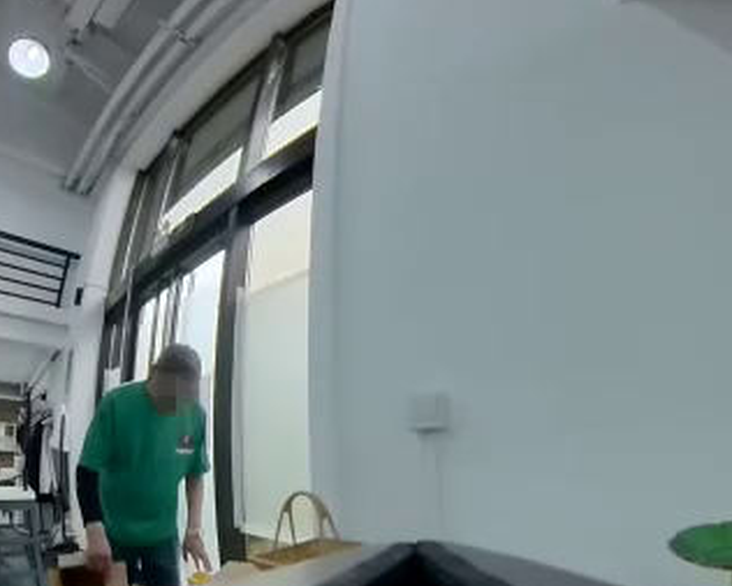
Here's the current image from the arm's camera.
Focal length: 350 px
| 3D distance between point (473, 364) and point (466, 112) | 29.0 in |
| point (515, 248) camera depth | 29.9 in |
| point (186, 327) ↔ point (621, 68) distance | 100.7 in |
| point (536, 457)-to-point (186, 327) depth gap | 66.9 in |
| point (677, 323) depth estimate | 20.1 in |
